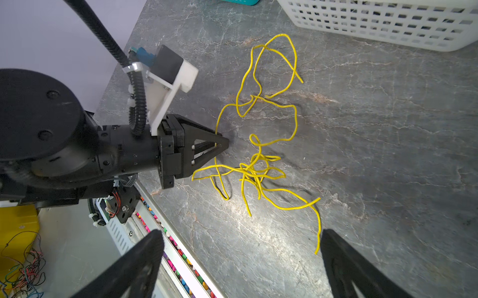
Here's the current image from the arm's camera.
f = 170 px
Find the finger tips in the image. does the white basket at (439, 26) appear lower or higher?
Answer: higher
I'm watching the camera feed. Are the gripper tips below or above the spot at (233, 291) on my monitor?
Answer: above
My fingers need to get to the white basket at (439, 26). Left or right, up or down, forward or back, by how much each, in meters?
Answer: 0.174 m right, 0.107 m up and 0.110 m forward
